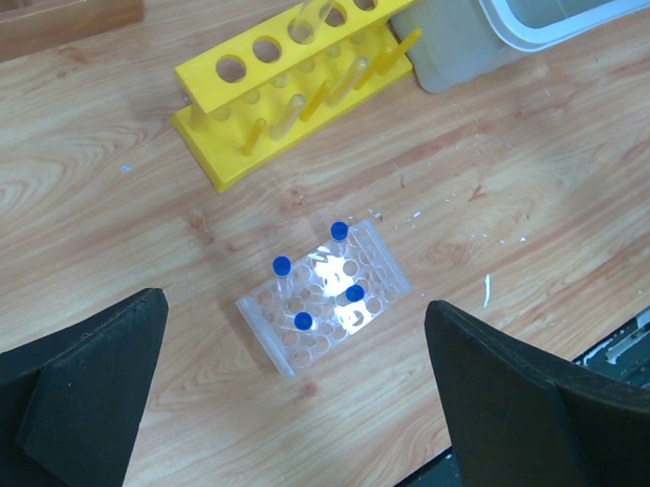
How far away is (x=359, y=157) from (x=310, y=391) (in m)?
0.22

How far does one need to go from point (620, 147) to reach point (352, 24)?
38.6 cm

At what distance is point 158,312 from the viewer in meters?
0.14

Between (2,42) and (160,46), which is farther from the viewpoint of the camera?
(160,46)

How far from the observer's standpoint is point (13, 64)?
1.156 ft

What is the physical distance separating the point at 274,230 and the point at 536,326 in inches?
11.47

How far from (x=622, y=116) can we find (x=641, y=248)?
159 millimetres

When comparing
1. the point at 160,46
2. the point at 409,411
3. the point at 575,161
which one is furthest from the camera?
the point at 575,161

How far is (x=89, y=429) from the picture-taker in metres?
0.10

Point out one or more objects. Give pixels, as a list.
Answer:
- yellow rack [283,80]

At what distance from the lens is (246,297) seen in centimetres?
35.8

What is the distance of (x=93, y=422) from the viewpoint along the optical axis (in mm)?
96

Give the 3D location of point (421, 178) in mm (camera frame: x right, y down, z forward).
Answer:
(96, -65, 461)

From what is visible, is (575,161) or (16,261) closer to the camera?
(16,261)

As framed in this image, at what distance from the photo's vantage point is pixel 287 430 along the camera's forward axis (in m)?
0.39

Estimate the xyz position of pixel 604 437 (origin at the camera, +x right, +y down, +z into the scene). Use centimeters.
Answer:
(3.9, 2.7, 6.4)

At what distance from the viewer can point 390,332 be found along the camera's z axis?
0.43 m

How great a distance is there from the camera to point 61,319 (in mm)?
341
